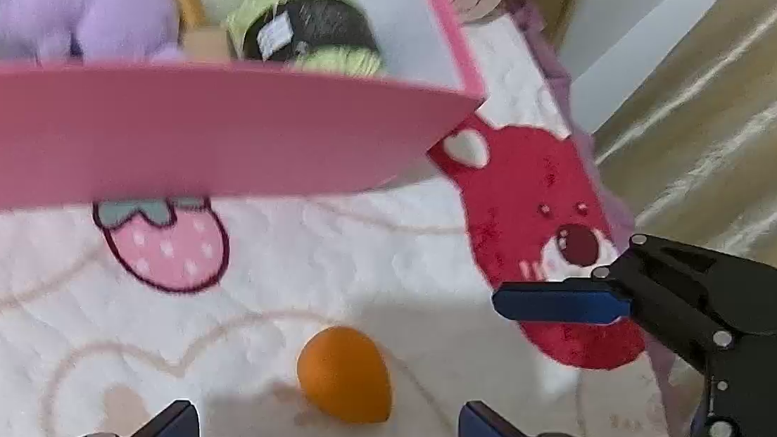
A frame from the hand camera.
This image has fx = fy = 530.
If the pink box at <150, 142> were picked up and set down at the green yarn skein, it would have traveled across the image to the right.
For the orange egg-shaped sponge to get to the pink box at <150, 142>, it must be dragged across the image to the left.
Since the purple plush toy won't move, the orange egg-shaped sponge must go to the left in the image to meet it.
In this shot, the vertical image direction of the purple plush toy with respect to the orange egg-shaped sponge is up.
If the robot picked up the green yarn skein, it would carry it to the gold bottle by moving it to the left in the frame.
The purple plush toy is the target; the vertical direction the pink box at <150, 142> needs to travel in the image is up.
